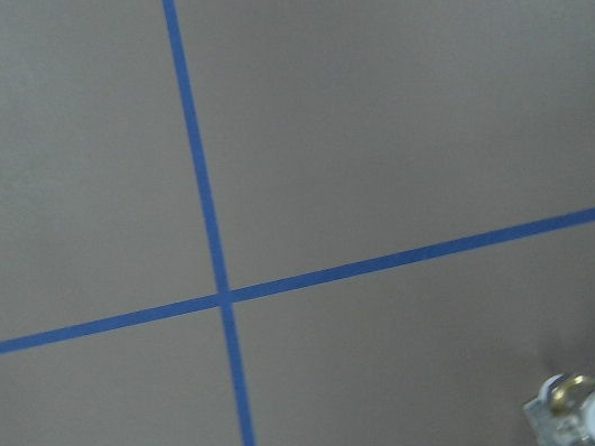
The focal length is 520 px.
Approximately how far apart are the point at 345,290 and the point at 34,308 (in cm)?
25.5

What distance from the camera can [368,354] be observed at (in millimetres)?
402

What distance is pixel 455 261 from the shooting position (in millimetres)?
411

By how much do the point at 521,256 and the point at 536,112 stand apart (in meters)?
0.119

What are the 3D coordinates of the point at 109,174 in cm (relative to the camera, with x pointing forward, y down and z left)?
(43.4, -4.1, 15.7)

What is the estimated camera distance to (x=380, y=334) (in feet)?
1.326

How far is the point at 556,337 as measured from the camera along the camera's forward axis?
0.399 m

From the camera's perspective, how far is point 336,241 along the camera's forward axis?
1.369 feet

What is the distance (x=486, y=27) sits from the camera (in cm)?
44.4

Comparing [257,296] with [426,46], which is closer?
[257,296]

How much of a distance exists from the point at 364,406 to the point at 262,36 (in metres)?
0.314

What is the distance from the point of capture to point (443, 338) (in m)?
0.401

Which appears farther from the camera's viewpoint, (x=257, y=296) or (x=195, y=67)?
(x=195, y=67)

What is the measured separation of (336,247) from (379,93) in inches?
5.24

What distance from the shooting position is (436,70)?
43.9cm

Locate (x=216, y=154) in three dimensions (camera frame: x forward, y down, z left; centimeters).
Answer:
(43.2, -5.7, 6.7)

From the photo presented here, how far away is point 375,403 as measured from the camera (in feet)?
1.300

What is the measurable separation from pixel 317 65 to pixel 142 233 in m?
0.201

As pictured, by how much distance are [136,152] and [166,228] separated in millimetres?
69

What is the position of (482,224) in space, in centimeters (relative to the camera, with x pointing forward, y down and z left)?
(41.6, 0.1, -14.7)
